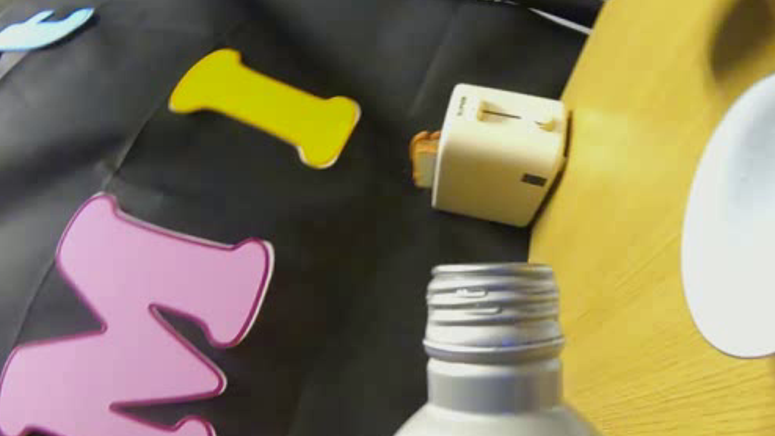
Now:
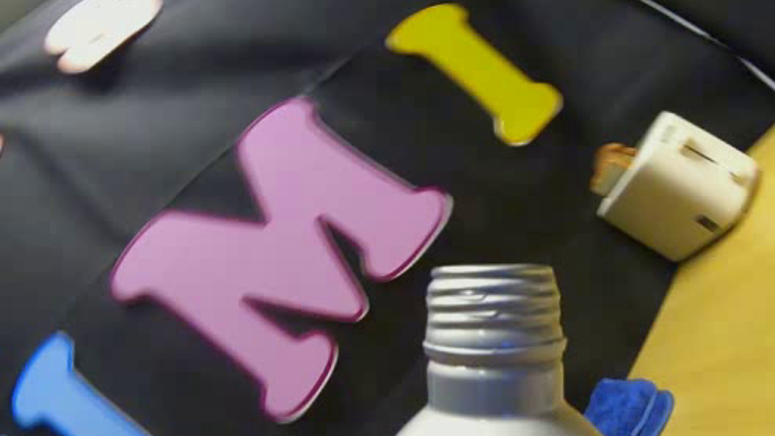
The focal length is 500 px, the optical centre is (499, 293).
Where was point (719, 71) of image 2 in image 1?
[512, 27]
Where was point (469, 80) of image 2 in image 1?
[261, 119]
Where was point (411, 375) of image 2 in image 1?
[294, 426]
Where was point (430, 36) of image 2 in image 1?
[210, 88]
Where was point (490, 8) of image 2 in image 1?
[265, 40]
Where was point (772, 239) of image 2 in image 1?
[591, 173]
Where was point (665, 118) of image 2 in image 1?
[458, 90]
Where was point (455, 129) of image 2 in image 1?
[260, 171]
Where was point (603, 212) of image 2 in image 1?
[435, 203]
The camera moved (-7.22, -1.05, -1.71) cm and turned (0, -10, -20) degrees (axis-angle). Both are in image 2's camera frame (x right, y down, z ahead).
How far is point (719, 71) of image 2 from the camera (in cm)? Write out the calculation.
In image 1: (512, 27)
Lens distortion: too large to triangulate
Depth by eye ~ 63.9 cm
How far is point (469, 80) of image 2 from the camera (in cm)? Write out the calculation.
In image 1: (261, 119)
Lens distortion: too large to triangulate
Depth by eye ~ 63.1 cm
